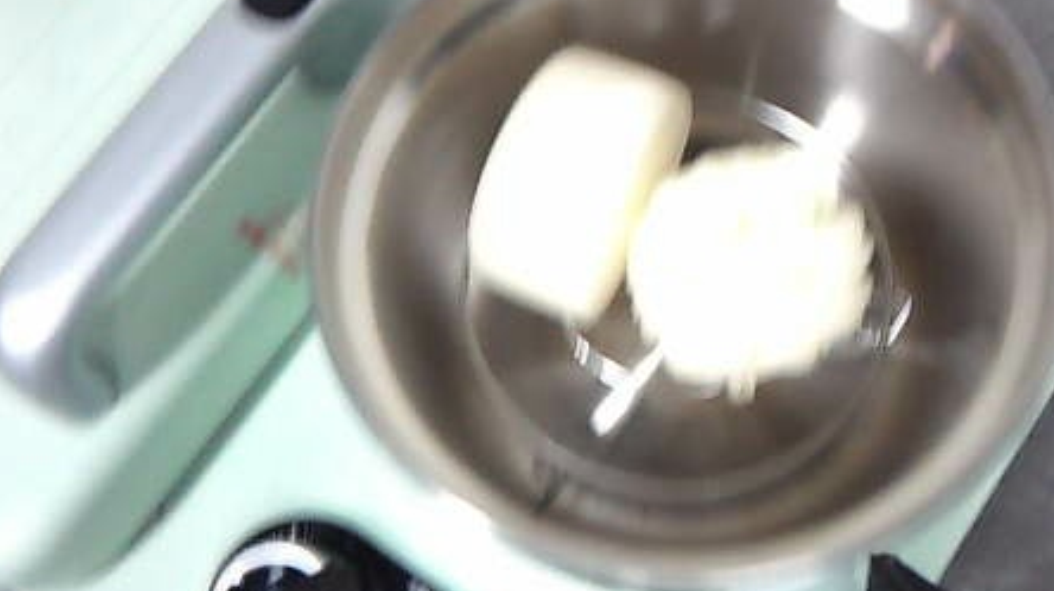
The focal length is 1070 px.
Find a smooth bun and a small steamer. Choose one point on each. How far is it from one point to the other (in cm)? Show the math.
Smooth bun: pixel (575, 176), depth ≈ 23.5 cm
Small steamer: pixel (691, 224), depth ≈ 22.9 cm
Gap in the image plane ≈ 2.7 cm
Depth gap = 23.5 - 22.9 = 0.6 cm
Distance = √(gap in the image plane² + depth gap²) = √(2.7² + 0.6²) = 2.8 cm
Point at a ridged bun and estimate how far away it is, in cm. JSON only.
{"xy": [753, 269], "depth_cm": 22.6}
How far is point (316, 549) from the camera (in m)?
0.276
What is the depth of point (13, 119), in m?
0.294
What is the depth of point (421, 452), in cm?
21.1
